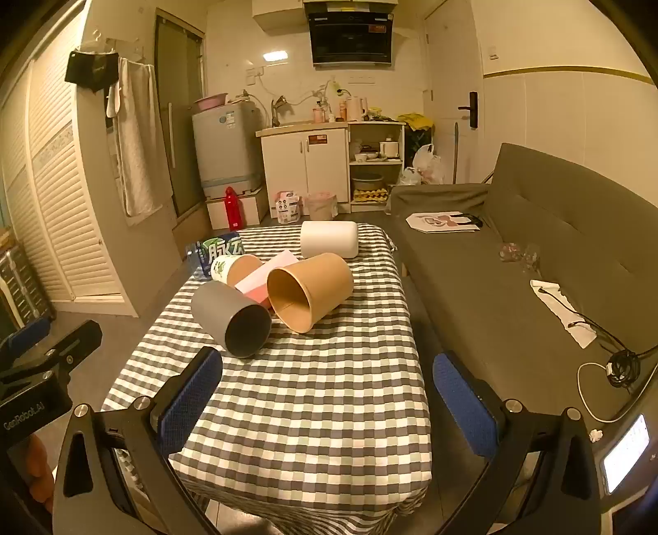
[INFO] distance from the surface at [444, 285] to the surface at [347, 350]: 55.2 centimeters
[INFO] lens-to-surface at [410, 480] distance: 15.3 centimeters
[INFO] the surface at [163, 312] vs the surface at [365, 143] nearer camera: The surface at [163, 312]
[INFO] closest to lens, the surface at [444, 285] or the surface at [138, 178]: The surface at [444, 285]
[INFO] camera range to the surface at [322, 364]: 27.5 centimeters
